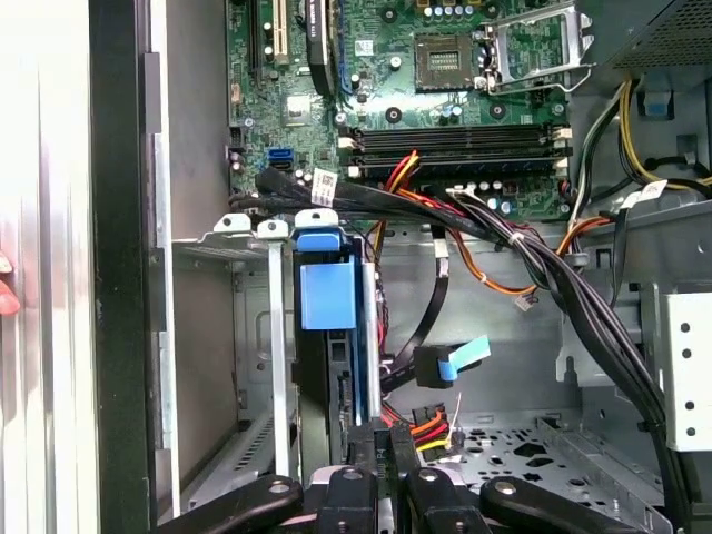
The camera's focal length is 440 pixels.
Of the two, the spot at 256,333 and the blue plug at 457,358, which is closest to the camera?
the blue plug
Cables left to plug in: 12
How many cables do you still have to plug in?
I still have 12 cables to plug in.
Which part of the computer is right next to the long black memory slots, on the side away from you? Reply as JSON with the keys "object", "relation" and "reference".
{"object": "CPU socket", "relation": "next to", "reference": "memory slots"}
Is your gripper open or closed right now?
It looks closed
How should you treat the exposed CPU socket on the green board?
Avoid touching its contacts
